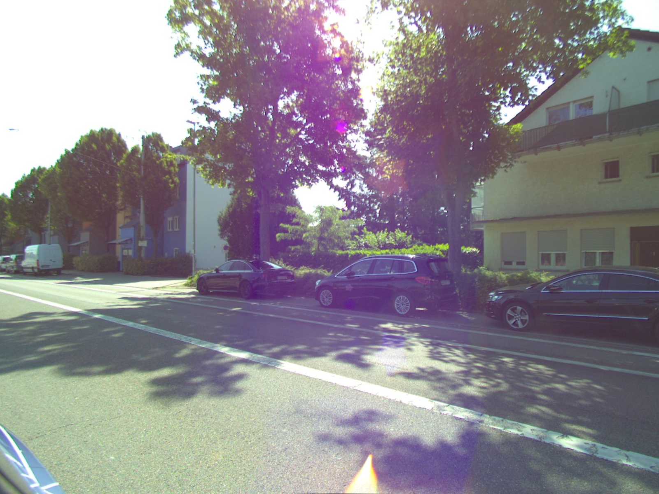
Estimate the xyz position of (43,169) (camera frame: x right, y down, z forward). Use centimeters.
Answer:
(-3772, -998, 5555)

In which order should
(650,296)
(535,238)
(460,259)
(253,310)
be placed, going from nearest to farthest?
(650,296) → (253,310) → (460,259) → (535,238)

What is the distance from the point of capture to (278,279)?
1532 cm

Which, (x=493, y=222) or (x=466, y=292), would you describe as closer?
(x=466, y=292)

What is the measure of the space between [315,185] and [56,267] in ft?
91.0

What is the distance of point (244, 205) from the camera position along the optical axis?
26569mm

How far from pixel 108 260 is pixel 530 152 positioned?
117ft

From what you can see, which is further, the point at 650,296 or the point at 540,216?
the point at 540,216

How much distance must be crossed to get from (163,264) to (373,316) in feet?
85.4

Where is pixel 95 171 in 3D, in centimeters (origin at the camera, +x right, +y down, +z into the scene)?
(-2097, -656, 3758)

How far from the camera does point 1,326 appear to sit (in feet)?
28.3

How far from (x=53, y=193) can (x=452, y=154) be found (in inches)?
1887

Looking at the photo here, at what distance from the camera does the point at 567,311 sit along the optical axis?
26.4 feet

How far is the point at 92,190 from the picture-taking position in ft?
123

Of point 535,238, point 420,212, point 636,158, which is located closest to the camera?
point 636,158

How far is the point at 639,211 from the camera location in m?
14.4

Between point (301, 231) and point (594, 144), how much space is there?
14.2 meters

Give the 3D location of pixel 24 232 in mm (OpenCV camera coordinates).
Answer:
(-43570, -2039, 60293)

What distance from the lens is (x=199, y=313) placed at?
10.8m

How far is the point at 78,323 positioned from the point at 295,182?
1333 cm

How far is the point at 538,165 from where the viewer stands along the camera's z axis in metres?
18.4

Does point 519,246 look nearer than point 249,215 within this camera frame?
Yes

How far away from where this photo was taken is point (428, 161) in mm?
12301
